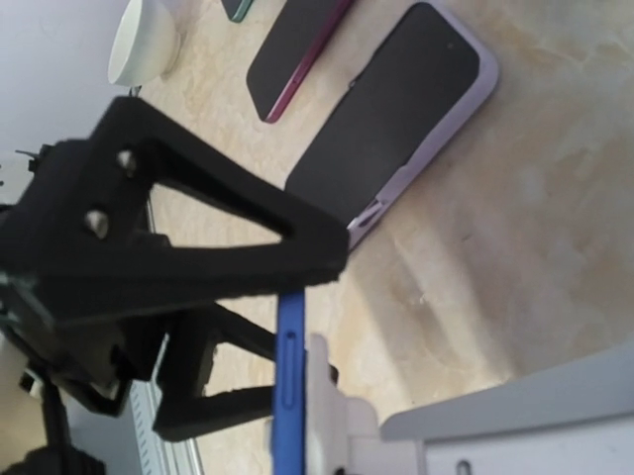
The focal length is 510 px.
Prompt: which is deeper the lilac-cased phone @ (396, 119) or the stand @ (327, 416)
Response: the lilac-cased phone

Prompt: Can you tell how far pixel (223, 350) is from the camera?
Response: about 38.4 centimetres

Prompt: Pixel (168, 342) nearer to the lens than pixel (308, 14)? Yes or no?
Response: yes

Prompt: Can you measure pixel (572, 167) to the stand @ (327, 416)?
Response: about 14.3 centimetres

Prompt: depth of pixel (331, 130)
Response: about 29.1 centimetres

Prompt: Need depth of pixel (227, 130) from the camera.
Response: about 43.4 centimetres

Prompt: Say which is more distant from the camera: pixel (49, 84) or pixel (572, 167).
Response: pixel (49, 84)

